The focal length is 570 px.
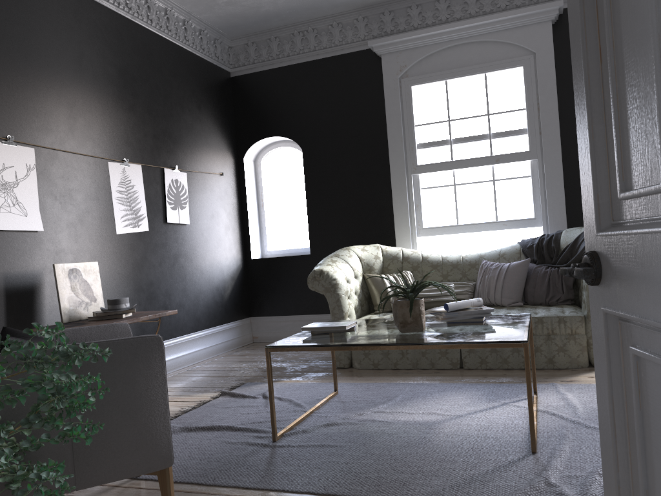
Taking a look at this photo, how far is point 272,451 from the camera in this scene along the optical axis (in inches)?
124

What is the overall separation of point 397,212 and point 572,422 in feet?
12.2

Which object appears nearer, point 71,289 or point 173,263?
point 71,289

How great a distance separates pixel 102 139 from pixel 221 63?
2.54 metres

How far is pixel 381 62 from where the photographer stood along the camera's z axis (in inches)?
260

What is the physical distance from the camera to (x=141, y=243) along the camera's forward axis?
554 centimetres

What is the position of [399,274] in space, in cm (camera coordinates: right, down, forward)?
(70, 15, 586)

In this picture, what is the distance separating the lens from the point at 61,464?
182cm

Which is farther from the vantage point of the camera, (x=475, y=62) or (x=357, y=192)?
(x=357, y=192)

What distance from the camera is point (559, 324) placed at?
463cm

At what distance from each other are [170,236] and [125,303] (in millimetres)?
1769

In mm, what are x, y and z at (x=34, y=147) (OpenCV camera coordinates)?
(-2296, -868, 4441)

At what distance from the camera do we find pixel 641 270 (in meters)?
1.05

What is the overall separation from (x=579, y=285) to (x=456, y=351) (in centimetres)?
130

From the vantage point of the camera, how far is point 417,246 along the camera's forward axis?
21.7ft

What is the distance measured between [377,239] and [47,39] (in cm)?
393

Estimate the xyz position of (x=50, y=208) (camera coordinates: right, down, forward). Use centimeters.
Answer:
(-222, -41, 454)

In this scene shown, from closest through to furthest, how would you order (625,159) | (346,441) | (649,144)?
(649,144), (625,159), (346,441)

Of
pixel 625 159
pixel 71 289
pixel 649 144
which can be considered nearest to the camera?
pixel 649 144

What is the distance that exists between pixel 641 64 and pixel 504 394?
325 cm

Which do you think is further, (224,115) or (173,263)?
(224,115)

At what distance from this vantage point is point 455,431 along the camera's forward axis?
3.25 m

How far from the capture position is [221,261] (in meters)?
6.90
